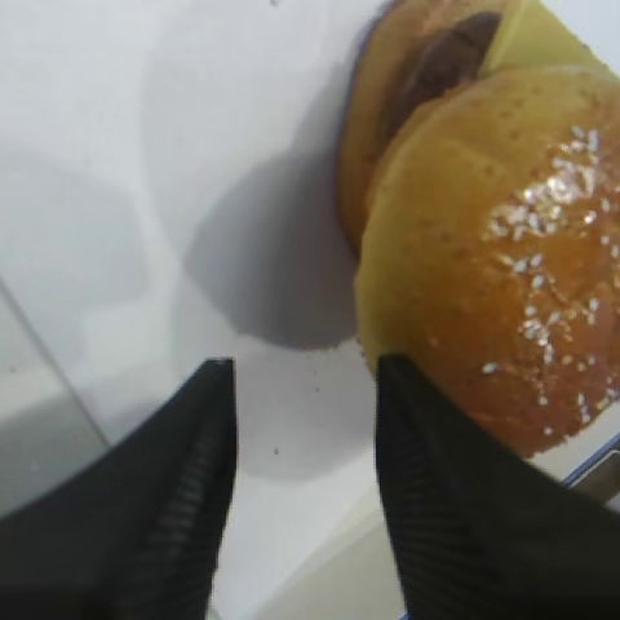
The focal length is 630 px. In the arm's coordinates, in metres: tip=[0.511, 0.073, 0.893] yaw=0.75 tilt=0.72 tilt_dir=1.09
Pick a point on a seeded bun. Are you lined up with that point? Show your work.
Seeded bun: pixel (532, 247)
Going straight down, the gripper lands at: (196, 378)
Offset right in the image: about 0.032 m
Offset up in the image: about 0.034 m
Image right, in the arm's axes = (cos(yaw), sin(yaw)) = (cos(0.75), sin(0.75)) = (0.732, 0.682)
Image up, in the arm's axes = (-sin(yaw), cos(yaw)) = (-0.682, 0.732)
Move = offset right * image right + offset up * image up = 0.032 * (0.732, 0.682) + 0.034 * (-0.682, 0.732) = (0.000, 0.047) m
Target = tip + move = (0.511, 0.073) + (0.000, 0.047) = (0.511, 0.120) m
Length of the move = sqrt(0.000^2 + 0.047^2) = 0.047 m
Lined up (within 0.02 m)? 0.047 >= 0.02, so no
